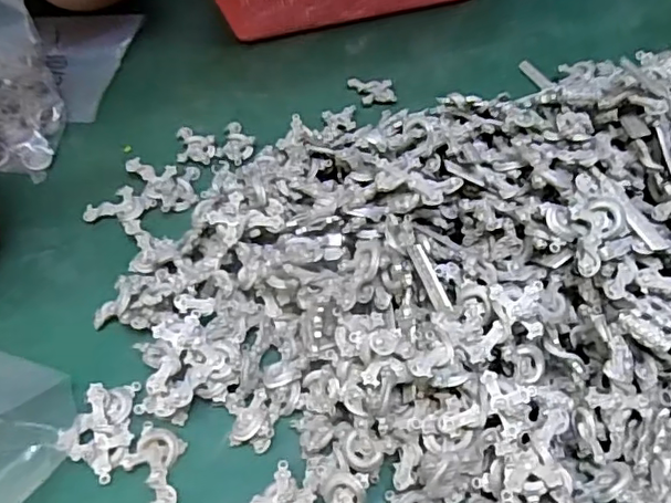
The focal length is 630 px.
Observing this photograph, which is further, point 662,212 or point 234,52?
point 234,52

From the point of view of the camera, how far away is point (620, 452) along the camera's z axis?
319 mm

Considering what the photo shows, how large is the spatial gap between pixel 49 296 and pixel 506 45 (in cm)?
43.8

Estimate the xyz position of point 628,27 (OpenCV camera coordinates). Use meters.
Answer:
(0.276, -0.212, 0.579)

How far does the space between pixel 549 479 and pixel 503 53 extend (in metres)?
0.405

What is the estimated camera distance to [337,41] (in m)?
0.599

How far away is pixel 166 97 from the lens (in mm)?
563

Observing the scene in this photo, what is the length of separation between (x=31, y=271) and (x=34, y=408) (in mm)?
126

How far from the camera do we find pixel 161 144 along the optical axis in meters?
0.522

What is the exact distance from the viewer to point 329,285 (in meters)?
0.353

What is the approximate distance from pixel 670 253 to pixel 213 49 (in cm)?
43.9

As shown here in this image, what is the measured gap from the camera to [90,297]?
1.428 feet

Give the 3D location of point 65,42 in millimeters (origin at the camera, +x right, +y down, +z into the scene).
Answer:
(-257, -200, 616)

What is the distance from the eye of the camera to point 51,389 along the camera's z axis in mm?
365

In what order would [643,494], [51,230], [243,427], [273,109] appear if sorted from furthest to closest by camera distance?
[273,109] → [51,230] → [243,427] → [643,494]

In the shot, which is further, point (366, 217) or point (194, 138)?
point (194, 138)

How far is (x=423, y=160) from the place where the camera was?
0.391 meters

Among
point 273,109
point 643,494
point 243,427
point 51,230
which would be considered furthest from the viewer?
point 273,109

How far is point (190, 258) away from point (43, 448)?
14.4 cm

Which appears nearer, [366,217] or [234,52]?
[366,217]

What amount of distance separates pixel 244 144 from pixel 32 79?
195 millimetres

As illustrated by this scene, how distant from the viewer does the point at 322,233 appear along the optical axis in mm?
384

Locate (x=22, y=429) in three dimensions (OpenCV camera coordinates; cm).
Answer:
(-17.1, 9.7, 35.4)
